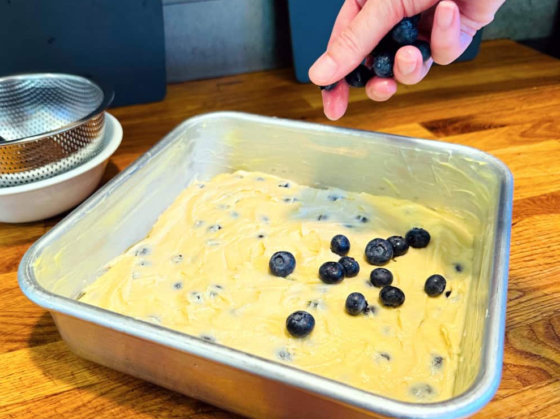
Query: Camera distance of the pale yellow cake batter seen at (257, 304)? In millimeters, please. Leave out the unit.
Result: 435
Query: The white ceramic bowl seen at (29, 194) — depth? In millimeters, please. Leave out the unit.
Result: 484
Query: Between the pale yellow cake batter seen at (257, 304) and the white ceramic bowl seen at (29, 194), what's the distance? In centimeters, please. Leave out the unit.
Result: 17.4
